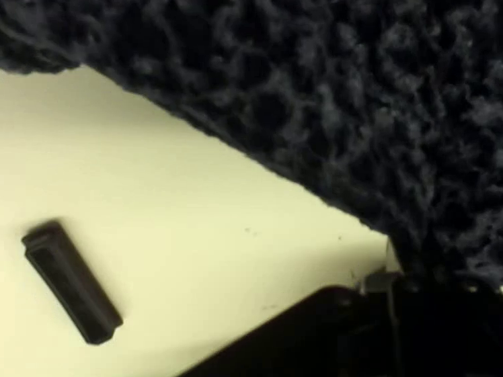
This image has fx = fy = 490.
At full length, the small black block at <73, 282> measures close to 7.1 centimetres.
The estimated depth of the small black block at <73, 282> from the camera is 25.7 centimetres.
